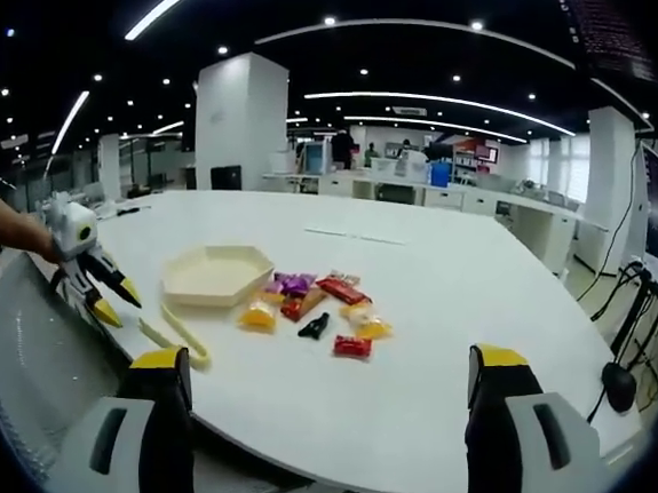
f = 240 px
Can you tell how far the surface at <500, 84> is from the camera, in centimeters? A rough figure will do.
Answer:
~272 cm.
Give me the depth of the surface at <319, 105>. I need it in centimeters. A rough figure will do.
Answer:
~543 cm.
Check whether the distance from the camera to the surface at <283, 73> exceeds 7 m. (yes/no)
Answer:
No.
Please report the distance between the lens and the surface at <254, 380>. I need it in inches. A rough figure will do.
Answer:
~9 in.
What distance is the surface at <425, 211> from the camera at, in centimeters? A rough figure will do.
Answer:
~105 cm.
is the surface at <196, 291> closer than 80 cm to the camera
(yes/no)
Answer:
Yes.
